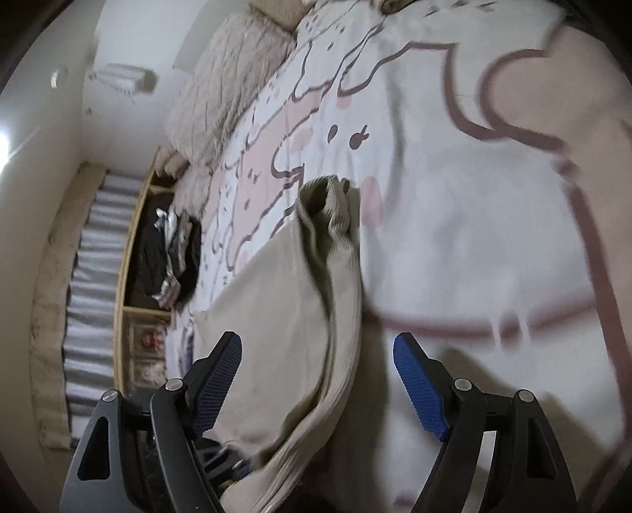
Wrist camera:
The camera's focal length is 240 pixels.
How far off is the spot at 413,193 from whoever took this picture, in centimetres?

14.8 cm

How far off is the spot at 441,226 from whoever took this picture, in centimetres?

12.9 cm

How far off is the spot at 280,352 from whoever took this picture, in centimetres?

24.9 cm

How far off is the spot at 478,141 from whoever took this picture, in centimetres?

10.9 cm

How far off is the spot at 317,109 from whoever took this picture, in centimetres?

28.6 cm

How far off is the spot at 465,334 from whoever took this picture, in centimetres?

10.6 cm

